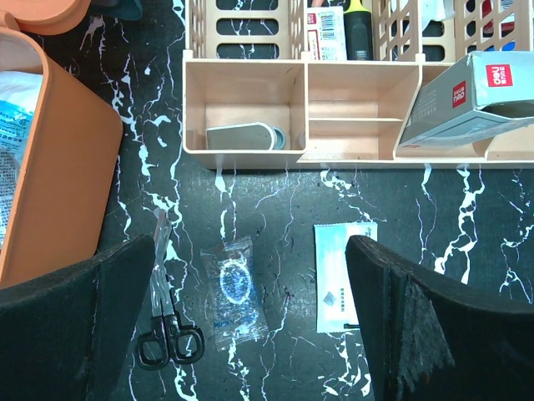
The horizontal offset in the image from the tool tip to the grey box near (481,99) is 12.2 centimetres to the right.
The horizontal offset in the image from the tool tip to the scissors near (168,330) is 8.3 centimetres to the left.
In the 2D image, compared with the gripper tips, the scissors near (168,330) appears lower.
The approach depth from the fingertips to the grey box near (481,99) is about 6.7 centimetres.
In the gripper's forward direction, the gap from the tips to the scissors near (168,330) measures 2.0 centimetres.
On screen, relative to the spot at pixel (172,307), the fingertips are higher.
